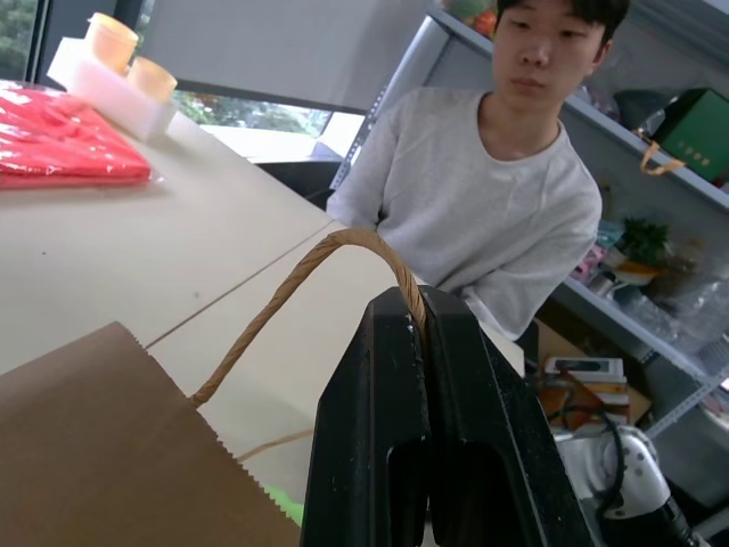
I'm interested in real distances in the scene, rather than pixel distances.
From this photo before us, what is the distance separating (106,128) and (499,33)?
56.6 centimetres

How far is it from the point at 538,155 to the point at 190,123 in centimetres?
57.9

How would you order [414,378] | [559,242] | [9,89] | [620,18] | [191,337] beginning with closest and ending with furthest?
[414,378]
[191,337]
[9,89]
[620,18]
[559,242]

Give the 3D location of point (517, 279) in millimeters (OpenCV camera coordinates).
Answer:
(277, 11, 811)

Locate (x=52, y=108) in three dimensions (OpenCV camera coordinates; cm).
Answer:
(-35.7, -18.9, 50.7)

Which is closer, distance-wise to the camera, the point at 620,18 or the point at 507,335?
the point at 620,18

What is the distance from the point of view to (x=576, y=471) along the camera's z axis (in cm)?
34.5

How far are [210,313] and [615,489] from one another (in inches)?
14.58

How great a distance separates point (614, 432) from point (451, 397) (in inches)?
13.70

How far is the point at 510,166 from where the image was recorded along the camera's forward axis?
76.0 centimetres

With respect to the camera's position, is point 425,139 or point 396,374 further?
point 425,139

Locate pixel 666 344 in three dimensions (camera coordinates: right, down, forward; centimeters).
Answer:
(101.7, 23.9, 149.0)

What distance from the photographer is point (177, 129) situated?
691 millimetres

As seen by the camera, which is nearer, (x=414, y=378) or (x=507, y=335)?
(x=414, y=378)

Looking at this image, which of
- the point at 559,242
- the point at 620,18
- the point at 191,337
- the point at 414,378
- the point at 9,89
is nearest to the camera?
the point at 414,378

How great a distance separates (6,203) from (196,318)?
199mm

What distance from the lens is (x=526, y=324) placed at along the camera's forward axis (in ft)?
2.755

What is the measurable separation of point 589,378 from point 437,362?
1.555 metres

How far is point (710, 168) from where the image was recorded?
1302mm

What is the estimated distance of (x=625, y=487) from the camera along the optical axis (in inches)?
13.19

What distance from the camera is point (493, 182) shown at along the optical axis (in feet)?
2.548

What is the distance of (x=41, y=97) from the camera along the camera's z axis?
0.512 meters

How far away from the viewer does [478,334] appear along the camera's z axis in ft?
0.244
